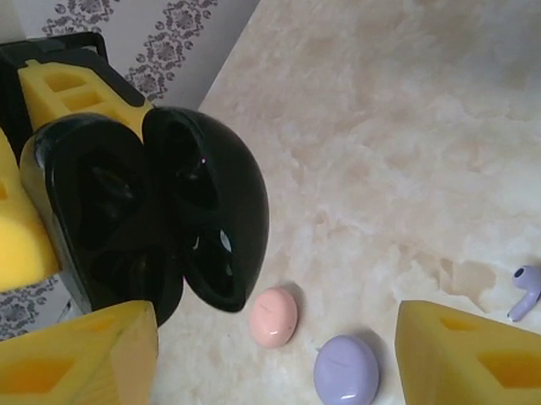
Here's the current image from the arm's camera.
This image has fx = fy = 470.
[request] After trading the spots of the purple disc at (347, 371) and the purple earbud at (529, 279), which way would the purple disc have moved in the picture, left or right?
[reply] right
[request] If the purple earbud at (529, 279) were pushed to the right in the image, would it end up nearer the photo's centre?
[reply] no
